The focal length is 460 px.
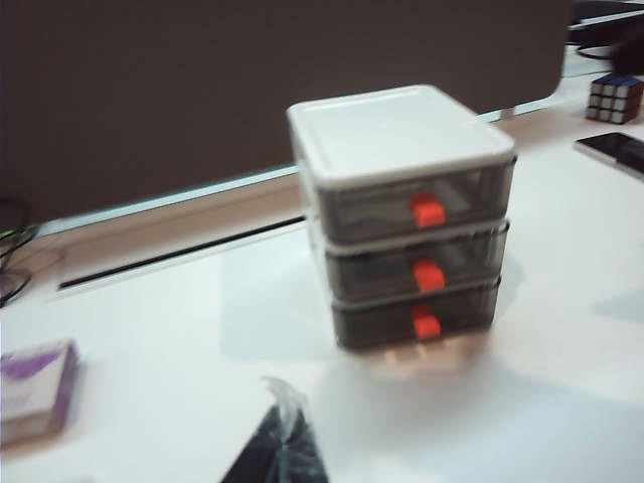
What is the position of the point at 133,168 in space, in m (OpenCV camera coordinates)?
(-0.245, -0.092, 0.571)

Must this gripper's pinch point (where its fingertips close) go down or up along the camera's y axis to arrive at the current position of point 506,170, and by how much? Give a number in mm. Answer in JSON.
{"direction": "up", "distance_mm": 84}

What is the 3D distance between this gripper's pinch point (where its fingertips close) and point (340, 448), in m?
0.23

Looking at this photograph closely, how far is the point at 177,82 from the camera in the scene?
536 millimetres

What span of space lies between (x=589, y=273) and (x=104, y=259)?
1.681ft

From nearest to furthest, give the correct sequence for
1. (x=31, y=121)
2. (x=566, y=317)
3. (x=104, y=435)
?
(x=104, y=435) → (x=566, y=317) → (x=31, y=121)

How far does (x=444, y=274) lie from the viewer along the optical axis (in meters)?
0.33

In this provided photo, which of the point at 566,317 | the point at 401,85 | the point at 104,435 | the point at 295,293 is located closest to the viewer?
the point at 104,435

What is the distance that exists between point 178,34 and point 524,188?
447 millimetres

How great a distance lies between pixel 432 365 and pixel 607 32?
48.62 inches

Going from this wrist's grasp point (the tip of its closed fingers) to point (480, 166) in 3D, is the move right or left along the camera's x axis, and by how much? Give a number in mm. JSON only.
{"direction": "right", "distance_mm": 104}

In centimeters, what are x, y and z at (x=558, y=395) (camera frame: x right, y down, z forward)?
(15.8, 10.6, 31.7)

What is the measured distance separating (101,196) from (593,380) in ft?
1.83

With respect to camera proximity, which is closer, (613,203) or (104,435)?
(104,435)

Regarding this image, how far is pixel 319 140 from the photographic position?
33.3cm

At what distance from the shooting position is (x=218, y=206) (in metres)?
0.61

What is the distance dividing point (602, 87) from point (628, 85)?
0.04 metres

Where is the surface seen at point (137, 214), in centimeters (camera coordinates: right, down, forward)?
(-25.9, -3.8, 61.5)

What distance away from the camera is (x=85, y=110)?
51.8cm

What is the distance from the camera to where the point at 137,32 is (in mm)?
497

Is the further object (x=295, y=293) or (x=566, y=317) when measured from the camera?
(x=295, y=293)

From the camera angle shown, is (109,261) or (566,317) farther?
(109,261)

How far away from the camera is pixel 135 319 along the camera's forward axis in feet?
1.42

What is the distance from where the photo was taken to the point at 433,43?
24.74 inches

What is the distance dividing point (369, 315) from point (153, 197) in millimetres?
390

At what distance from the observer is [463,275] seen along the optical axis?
1.100 feet

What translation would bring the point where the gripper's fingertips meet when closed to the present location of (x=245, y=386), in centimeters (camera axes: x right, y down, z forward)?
(-5.6, 7.3, 25.6)
